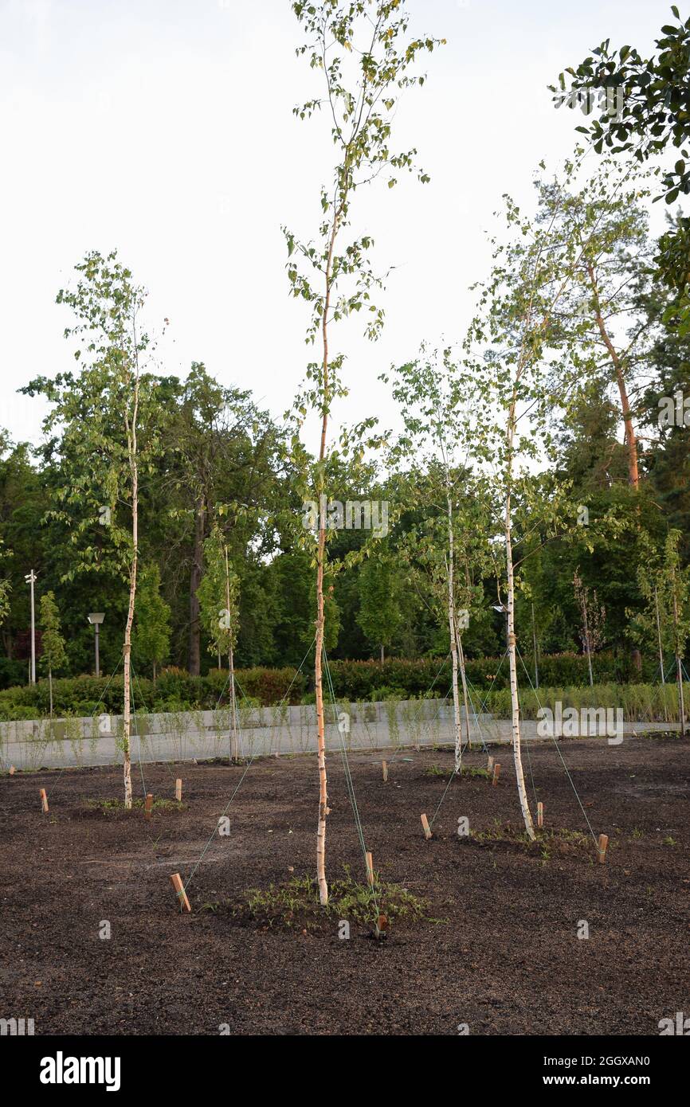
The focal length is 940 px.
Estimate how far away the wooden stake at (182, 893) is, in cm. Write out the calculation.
Endpoints: (173, 873), (187, 913)
Real size ≈ 29.9 cm
Size in the image = √((187 − 173)² + (913 − 873)²) = 42 px
Depth = focal length × real size ÷ size in the image = 940 × 29.9 ÷ 42 = 669.2 cm
